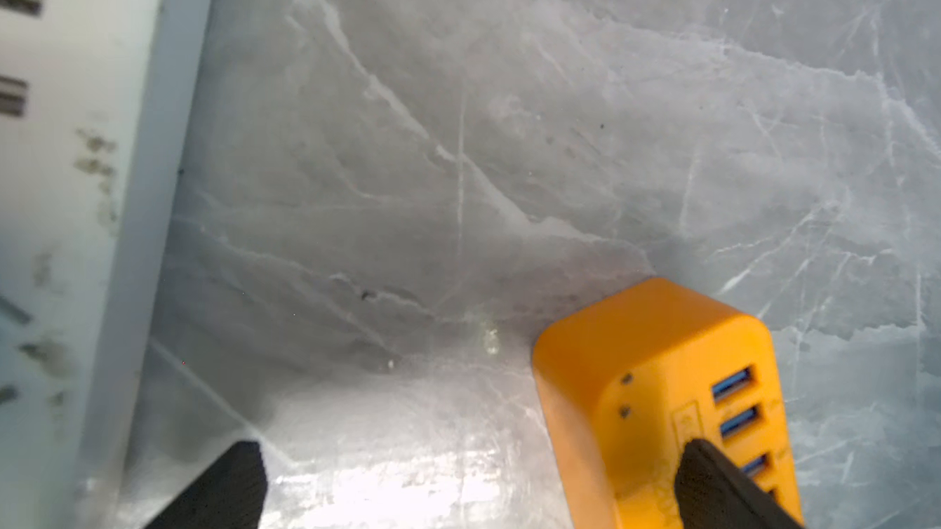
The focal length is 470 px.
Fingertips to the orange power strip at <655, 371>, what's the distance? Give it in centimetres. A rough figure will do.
4
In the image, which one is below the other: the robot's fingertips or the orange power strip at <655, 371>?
the robot's fingertips
